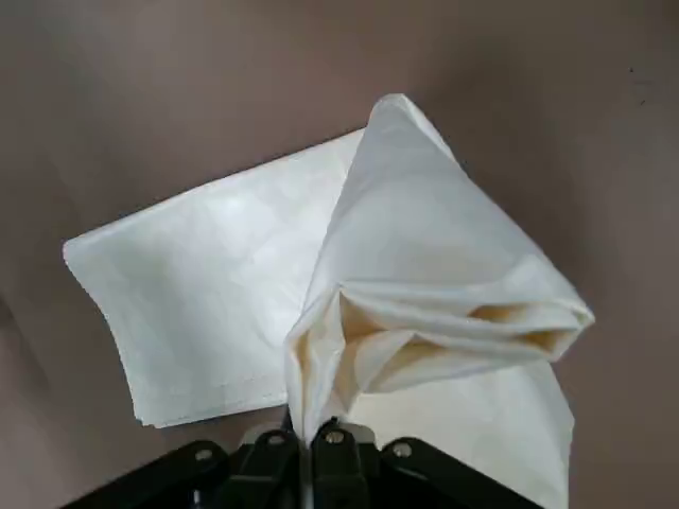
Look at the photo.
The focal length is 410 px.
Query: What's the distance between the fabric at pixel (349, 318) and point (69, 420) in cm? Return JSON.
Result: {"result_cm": 49.4}
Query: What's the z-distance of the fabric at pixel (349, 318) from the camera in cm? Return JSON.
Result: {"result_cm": 17.9}
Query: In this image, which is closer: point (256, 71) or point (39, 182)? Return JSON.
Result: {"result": "point (256, 71)"}
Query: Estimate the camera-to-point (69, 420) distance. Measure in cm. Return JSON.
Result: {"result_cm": 49.7}
